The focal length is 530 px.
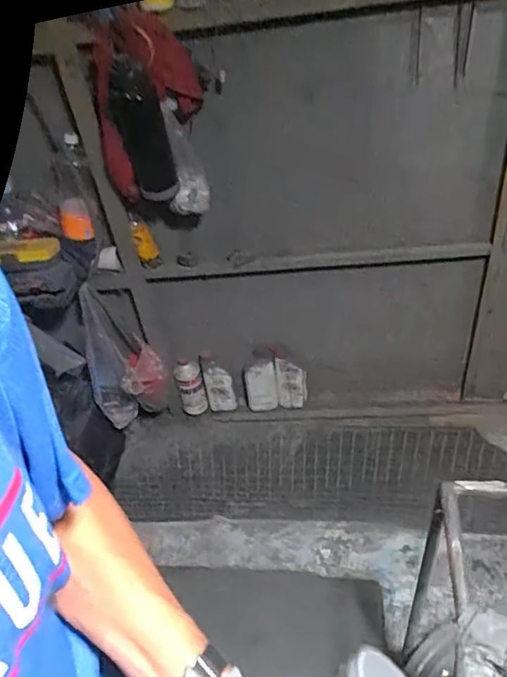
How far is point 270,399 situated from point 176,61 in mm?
983

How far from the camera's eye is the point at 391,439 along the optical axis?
5.214ft

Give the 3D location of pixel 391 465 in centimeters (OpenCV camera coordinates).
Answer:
(39.6, 36.2, 152.8)

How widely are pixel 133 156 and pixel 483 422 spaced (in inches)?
48.06

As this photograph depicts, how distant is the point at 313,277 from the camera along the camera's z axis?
4.871 feet

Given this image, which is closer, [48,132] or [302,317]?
[48,132]

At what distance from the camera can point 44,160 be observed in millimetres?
1219

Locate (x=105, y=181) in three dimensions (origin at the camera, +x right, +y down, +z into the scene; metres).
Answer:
(-0.336, -0.357, 1.217)

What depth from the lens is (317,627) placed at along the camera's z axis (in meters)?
1.236

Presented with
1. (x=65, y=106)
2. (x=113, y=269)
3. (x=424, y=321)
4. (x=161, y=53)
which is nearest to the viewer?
(x=161, y=53)

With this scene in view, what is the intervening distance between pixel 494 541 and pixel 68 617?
1226 mm

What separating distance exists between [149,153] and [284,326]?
0.695 m

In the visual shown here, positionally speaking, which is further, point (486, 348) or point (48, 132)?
point (486, 348)

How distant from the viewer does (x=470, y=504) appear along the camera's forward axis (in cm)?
140.2

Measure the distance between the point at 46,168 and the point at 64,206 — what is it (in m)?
0.091

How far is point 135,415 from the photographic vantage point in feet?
5.013

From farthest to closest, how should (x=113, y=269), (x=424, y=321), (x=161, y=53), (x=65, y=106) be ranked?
(x=424, y=321) > (x=113, y=269) > (x=65, y=106) > (x=161, y=53)

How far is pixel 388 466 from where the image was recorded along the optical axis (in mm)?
1534

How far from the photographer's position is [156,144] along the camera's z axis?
3.523 ft

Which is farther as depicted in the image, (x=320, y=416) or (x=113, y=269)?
(x=320, y=416)

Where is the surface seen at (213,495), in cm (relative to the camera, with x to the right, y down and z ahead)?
(-11.4, 44.7, 152.4)

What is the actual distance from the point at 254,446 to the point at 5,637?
1385mm

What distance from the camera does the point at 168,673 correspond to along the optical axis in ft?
1.259
